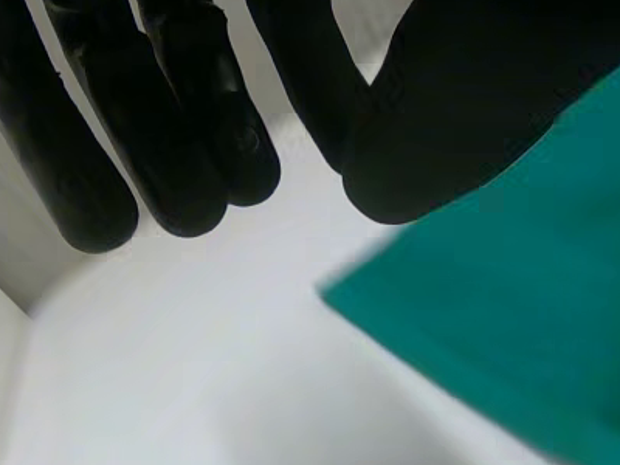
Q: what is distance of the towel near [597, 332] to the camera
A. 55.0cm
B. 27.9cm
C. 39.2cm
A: B. 27.9cm
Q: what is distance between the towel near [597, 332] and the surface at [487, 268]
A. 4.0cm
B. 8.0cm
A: B. 8.0cm
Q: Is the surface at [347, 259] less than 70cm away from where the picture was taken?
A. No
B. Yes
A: B. Yes
